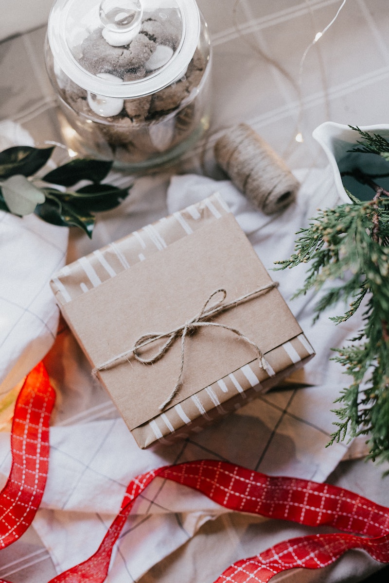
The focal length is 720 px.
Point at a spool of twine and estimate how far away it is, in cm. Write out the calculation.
Pixel: (256, 169)
Endpoints: (224, 134), (287, 205)
Apparent span = √((287 - 224)² + (205 - 134)²) = 95 px
Physical span ≈ 9.0 cm
Depth = focal length × physical span / apparent span = 720 × 9.0 / 95 = 68.2 cm
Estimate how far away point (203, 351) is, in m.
0.60
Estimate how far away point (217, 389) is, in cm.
59.0
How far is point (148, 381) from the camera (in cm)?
59.1
